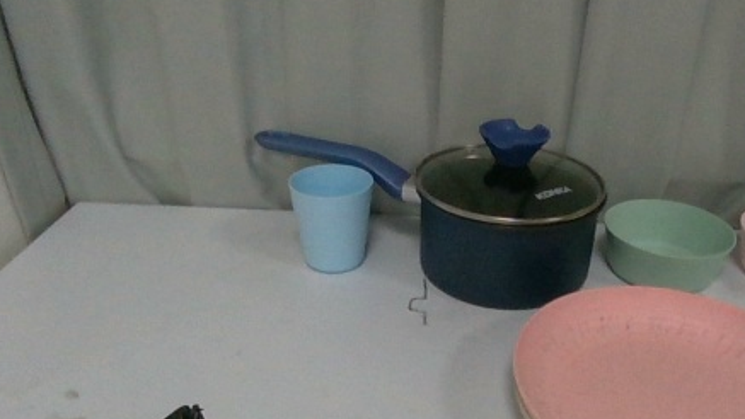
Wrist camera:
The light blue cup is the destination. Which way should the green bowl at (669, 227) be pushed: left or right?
left
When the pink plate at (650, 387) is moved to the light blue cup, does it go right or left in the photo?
left
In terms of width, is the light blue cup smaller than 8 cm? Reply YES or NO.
YES
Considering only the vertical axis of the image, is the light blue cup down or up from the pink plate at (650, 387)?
up
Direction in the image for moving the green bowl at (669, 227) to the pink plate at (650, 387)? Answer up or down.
down
